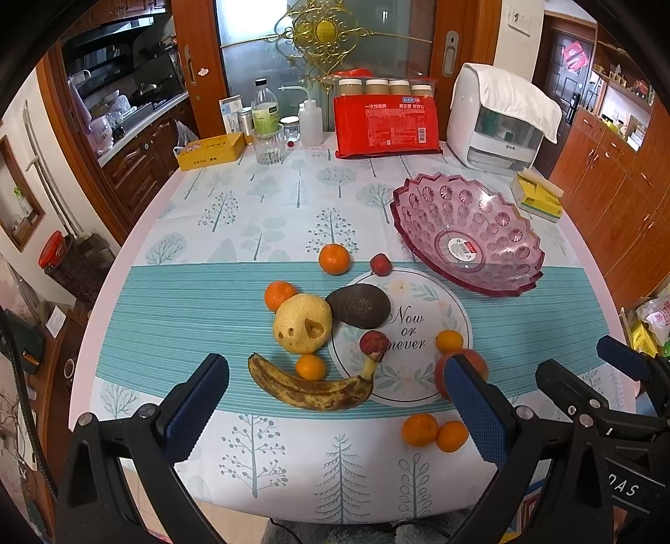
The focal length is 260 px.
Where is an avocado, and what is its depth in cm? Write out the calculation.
Location: (359, 304)
Edge pixels: (358, 283), (358, 327)
Size in the image = 327 − 283 = 44 px
Physical size ≈ 5.3 cm
Distance = focal length × physical size / size in the image = 260 × 5.3 / 44 = 31.3 cm
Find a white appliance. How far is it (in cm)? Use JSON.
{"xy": [501, 118], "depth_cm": 43.3}
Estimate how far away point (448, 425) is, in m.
0.233
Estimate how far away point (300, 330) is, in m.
0.273
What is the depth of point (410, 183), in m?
0.411
